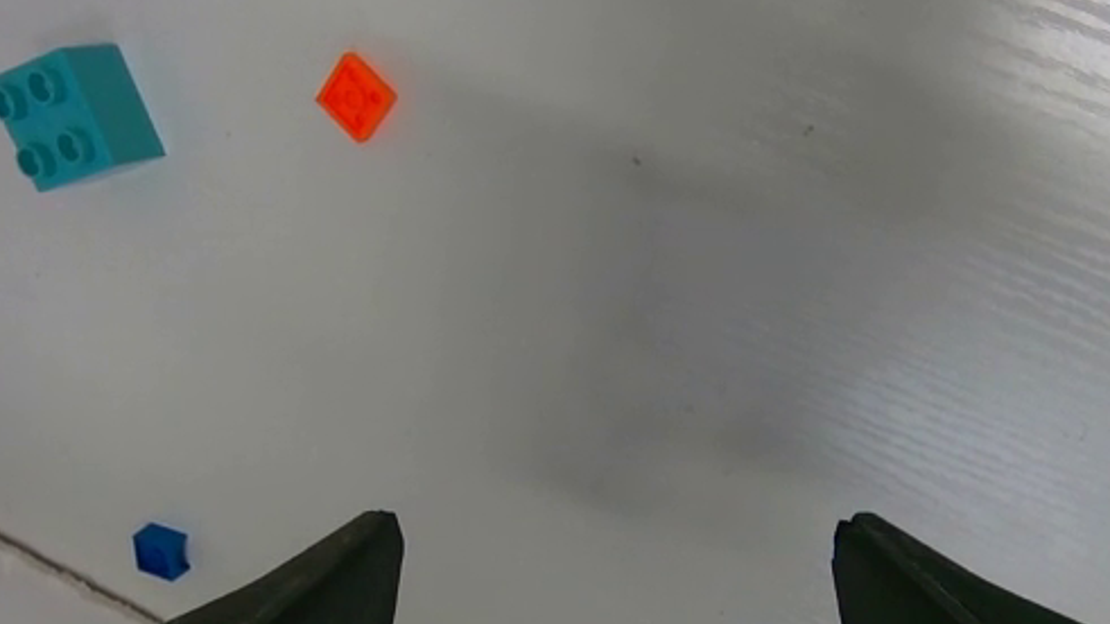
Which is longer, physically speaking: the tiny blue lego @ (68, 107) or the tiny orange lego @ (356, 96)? The tiny blue lego
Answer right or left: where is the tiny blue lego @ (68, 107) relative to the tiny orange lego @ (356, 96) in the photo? Left
